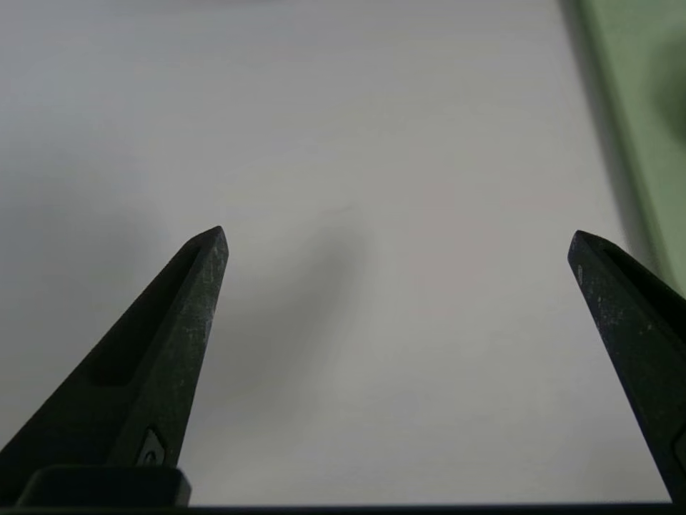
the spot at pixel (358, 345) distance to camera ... 8.5 in.
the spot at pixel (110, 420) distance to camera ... 2.7 in.
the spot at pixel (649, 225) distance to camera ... 8.9 in.
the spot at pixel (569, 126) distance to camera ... 9.4 in.
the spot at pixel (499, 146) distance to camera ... 9.3 in.
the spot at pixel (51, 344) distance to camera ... 8.5 in.
